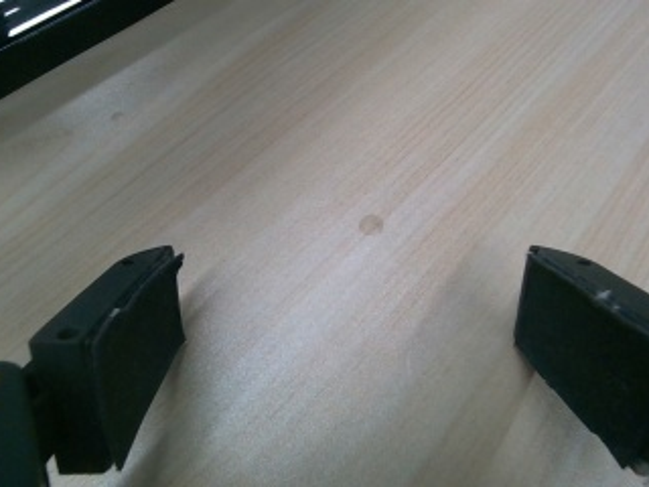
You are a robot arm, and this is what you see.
[request] Say the depth of the point at column 353, row 216.
[reply] 119 millimeters
[request] Could you estimate how far the point at column 92, row 161 is from the camera?
[reply] 124 millimeters
[request] Estimate how far from the lens the point at column 309, row 33 is.
[reply] 154 millimeters
[request] Estimate how far from the lens the point at column 585, row 74 is.
[reply] 149 millimeters
